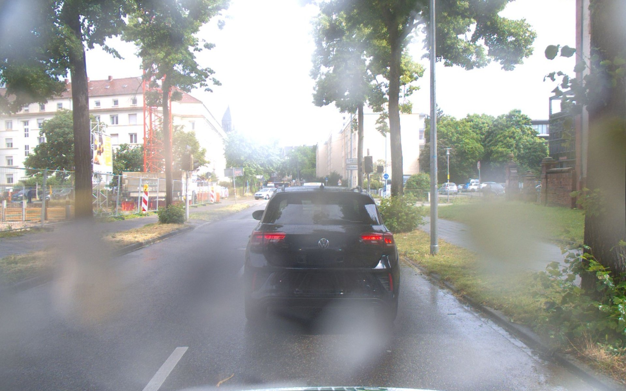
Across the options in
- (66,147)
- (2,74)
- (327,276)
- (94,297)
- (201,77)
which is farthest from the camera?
(66,147)

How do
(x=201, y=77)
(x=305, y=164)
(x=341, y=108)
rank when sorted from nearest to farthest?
1. (x=201, y=77)
2. (x=341, y=108)
3. (x=305, y=164)

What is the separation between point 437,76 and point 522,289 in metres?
6.06

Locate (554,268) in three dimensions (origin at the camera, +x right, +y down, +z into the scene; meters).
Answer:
(2.81, 0.87, 6.26)

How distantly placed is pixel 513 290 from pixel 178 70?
1716 centimetres

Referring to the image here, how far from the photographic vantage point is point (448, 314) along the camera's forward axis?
5.41m

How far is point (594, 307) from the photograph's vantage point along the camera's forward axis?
5.11 m

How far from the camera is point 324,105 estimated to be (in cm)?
3150

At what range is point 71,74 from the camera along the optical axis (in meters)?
11.2

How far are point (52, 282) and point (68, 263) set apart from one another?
4.01 feet

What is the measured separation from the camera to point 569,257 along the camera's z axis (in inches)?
217

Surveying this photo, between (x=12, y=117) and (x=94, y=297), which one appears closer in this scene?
(x=12, y=117)

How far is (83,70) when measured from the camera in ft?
42.4

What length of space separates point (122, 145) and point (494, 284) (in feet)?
228

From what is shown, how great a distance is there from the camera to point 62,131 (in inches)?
2327

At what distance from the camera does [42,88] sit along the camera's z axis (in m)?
10.8

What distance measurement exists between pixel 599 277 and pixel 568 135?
1455mm

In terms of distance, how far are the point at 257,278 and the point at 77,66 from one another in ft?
32.2

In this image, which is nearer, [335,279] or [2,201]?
[335,279]

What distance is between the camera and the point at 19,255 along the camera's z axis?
444 inches

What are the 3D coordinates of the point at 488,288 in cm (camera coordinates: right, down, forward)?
(250, 134, 770)

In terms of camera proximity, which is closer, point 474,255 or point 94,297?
point 474,255

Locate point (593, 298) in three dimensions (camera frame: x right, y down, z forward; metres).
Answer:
(2.70, 1.00, 5.17)
